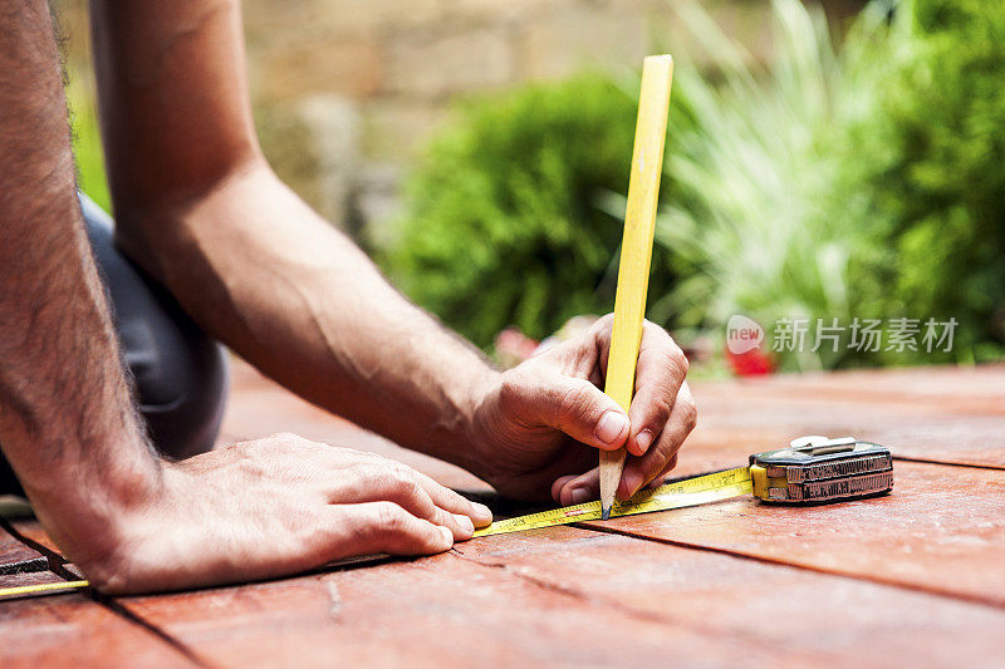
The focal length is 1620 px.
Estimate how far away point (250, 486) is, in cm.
53.9
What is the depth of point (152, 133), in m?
0.727
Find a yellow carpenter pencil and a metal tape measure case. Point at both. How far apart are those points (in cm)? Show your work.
Yellow carpenter pencil: at (635, 255), depth ~ 60.0 cm
Metal tape measure case: at (822, 471), depth ~ 59.3 cm
Offset across the image ~ 10.4 cm
Depth offset = 60.0 - 59.3 = 0.7 cm
Distance = sqrt(offset across the image**2 + depth offset**2) = sqrt(10.4**2 + 0.7**2) = 10.4 cm
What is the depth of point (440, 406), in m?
0.648
